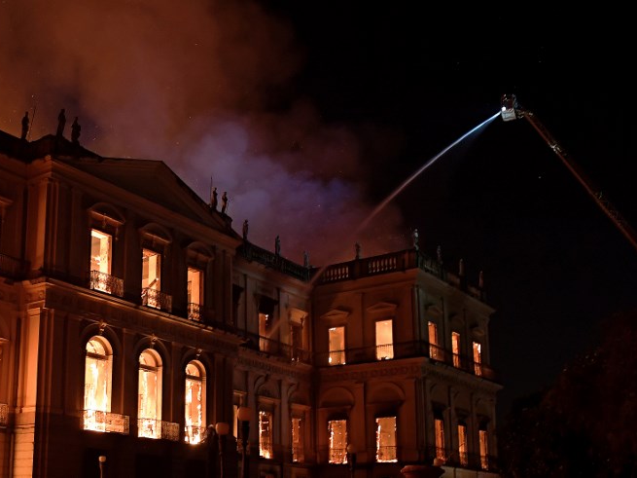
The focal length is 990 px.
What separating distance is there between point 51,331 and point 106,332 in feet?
7.45

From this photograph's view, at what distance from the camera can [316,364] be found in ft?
141

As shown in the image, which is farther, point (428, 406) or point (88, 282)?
point (428, 406)

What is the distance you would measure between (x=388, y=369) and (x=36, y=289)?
1811cm

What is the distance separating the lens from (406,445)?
40.3 metres

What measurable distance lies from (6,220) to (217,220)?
347 inches

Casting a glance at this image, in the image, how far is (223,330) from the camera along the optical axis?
33.8m

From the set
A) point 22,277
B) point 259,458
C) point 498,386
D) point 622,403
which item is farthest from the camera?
point 498,386

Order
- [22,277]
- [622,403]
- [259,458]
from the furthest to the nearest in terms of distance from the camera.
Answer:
[259,458]
[22,277]
[622,403]

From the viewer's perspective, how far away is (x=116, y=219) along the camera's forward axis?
99.7 feet

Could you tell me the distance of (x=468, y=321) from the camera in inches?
1836

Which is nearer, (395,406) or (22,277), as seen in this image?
(22,277)

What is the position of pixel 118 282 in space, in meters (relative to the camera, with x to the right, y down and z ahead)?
(-6.04, 1.32, 29.88)

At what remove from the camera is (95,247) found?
99.3 feet

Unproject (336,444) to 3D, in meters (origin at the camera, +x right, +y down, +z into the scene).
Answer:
(0.74, 8.70, 42.07)

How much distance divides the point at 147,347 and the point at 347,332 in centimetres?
1398

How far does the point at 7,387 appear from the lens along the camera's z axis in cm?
2695

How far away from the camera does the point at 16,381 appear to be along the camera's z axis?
88.9 ft

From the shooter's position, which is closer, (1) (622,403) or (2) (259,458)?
(1) (622,403)

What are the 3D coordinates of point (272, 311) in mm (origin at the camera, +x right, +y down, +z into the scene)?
(-1899, 2989, 41176)

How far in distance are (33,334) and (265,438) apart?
14.4m

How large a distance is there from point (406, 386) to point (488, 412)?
25.0 ft

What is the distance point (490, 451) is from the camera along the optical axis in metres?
46.4
